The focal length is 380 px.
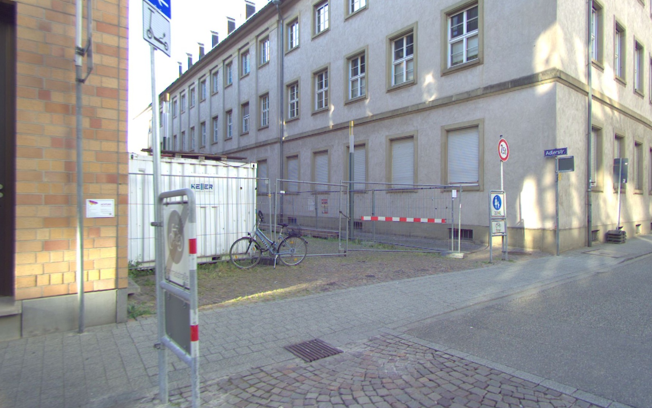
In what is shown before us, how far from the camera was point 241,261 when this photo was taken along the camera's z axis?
9006 mm

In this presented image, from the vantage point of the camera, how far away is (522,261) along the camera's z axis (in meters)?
9.77

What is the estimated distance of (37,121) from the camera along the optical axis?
4.09 m

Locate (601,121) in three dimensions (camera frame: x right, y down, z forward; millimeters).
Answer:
(10232, -2961, 14428)

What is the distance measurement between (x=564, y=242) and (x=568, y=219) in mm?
773

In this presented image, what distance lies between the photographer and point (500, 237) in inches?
500

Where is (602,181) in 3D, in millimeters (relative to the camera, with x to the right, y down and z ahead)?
(10399, -832, 14604)

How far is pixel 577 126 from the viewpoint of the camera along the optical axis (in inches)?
502

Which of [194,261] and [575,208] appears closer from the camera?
[194,261]

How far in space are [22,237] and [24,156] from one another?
0.85 metres

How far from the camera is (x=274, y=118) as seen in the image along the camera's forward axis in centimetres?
2333

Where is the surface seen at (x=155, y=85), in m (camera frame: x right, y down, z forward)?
(-1.39, -0.93, 3.02)

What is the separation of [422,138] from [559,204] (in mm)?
5275

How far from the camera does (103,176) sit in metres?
4.51

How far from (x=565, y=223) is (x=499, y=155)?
3799mm

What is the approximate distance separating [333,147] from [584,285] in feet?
44.9

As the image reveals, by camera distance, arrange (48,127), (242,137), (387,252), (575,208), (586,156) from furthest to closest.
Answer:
(242,137) > (586,156) > (575,208) > (387,252) > (48,127)

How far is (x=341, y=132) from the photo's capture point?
1887 cm

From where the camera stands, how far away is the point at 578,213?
12.9 metres

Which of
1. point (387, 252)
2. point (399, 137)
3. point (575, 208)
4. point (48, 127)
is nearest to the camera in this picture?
point (48, 127)

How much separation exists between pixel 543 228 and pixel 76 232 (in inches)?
470

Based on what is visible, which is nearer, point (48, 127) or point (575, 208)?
point (48, 127)

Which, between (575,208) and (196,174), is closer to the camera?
(196,174)
